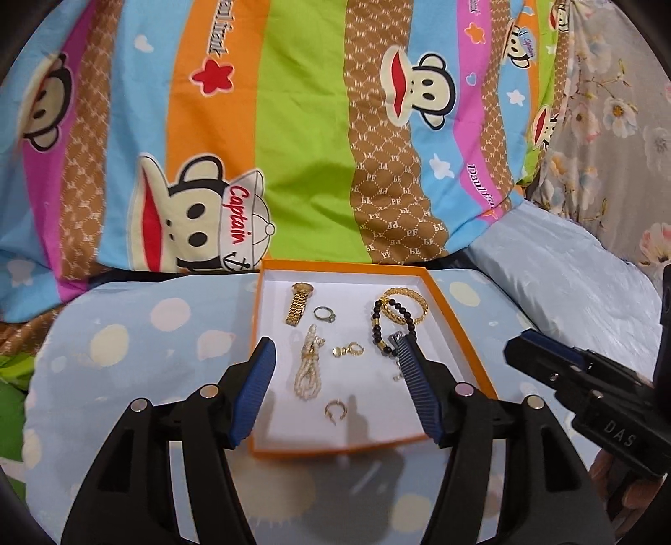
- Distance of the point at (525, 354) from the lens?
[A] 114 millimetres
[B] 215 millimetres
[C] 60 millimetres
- [A] 114 millimetres
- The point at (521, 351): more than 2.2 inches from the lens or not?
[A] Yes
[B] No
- [A] Yes
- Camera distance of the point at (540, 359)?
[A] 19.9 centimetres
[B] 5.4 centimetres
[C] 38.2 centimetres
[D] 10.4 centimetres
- [D] 10.4 centimetres
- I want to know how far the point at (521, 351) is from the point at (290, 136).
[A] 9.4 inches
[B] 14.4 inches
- [B] 14.4 inches
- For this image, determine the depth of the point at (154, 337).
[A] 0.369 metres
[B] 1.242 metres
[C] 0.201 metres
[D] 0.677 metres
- [C] 0.201 metres
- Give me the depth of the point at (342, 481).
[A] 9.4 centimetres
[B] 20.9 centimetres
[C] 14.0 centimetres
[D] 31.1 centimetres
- [C] 14.0 centimetres
